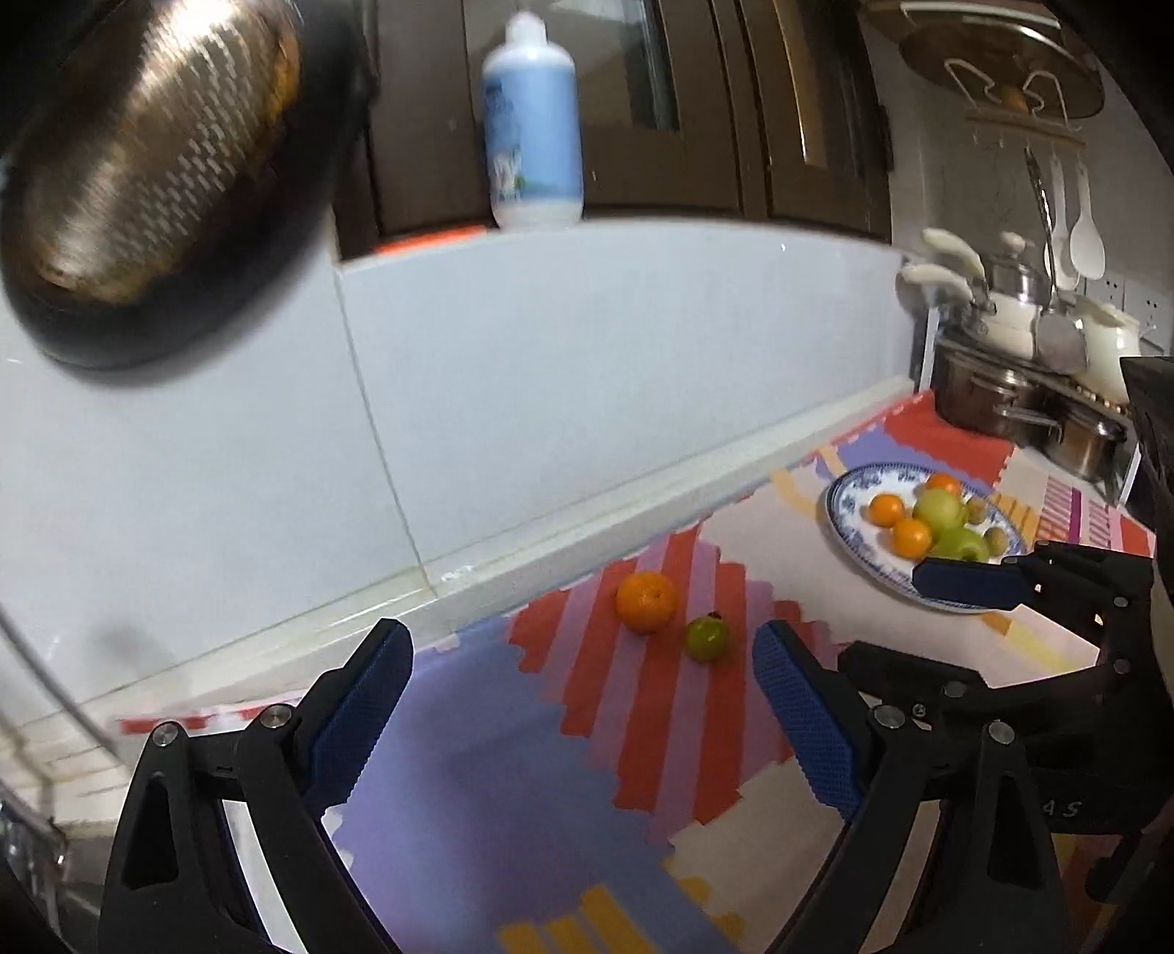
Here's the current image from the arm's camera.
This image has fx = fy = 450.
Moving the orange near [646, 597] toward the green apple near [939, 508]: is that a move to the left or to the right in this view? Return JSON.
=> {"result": "right"}
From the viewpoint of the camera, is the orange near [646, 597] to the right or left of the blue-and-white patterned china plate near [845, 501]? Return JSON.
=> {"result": "left"}
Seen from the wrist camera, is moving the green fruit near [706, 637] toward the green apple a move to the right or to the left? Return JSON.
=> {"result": "right"}
